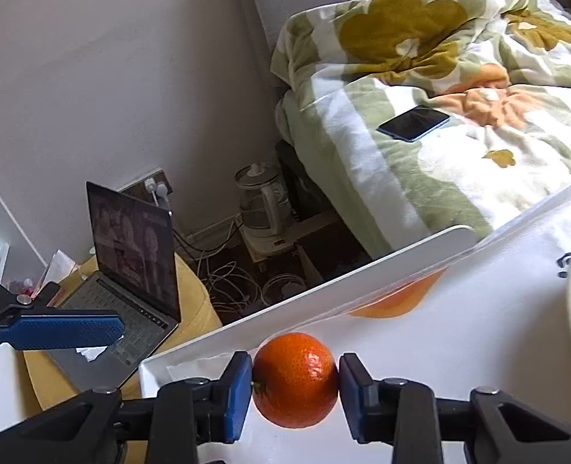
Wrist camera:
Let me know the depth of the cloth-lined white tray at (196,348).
20.4 centimetres

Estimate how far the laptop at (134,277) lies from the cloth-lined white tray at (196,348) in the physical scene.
61.3 centimetres

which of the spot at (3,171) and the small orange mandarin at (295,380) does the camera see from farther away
the spot at (3,171)

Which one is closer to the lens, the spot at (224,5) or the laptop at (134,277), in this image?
the laptop at (134,277)

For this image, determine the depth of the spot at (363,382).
11.1 centimetres

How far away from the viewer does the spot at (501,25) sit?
86.7 centimetres

